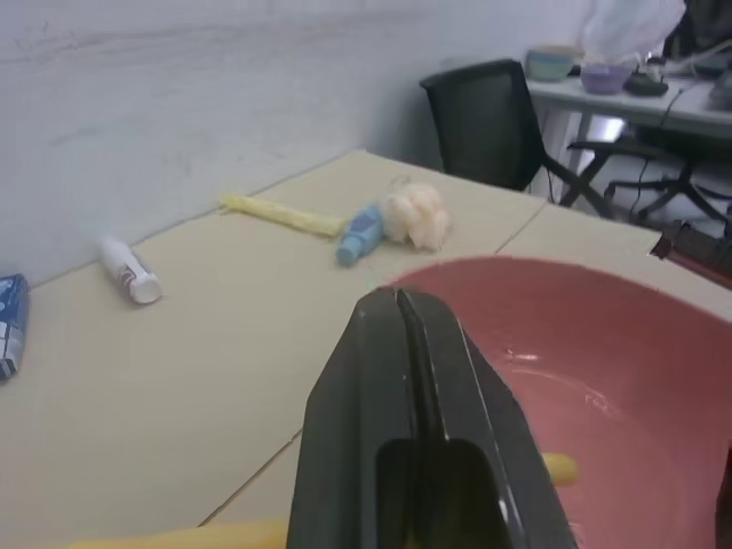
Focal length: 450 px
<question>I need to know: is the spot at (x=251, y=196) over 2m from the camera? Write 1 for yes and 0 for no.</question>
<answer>0</answer>
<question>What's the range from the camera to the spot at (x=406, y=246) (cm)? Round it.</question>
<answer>59cm</answer>
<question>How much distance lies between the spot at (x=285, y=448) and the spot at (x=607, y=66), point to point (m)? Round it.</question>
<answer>1.10m</answer>
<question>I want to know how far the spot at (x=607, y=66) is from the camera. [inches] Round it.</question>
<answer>40in</answer>
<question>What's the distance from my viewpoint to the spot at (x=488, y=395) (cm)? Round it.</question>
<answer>7cm</answer>
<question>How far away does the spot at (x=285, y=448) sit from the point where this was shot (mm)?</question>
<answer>341mm</answer>
